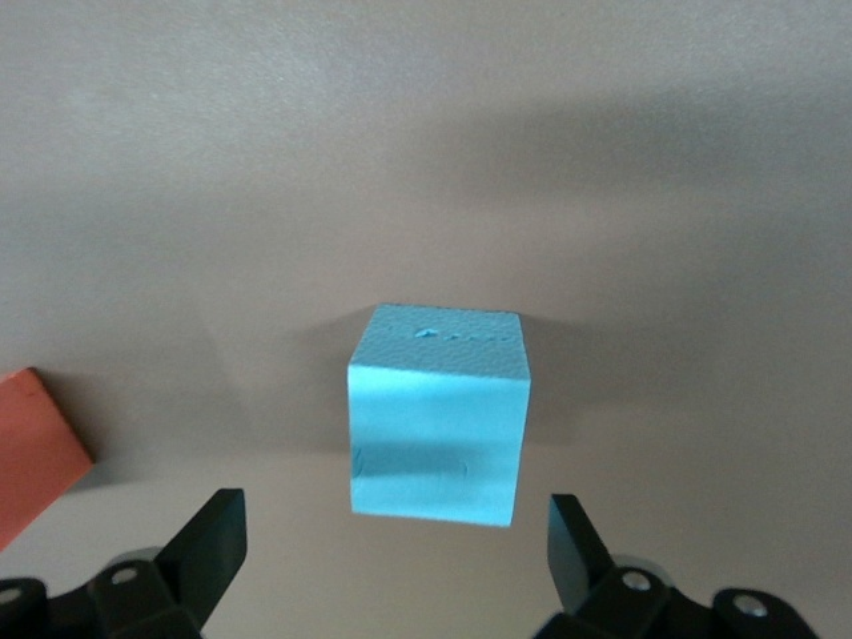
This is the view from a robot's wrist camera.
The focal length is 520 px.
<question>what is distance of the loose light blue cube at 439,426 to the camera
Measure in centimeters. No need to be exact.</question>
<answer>17 cm</answer>
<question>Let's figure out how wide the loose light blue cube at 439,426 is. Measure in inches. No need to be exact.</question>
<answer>2 in</answer>
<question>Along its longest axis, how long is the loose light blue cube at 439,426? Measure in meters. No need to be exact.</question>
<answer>0.08 m</answer>
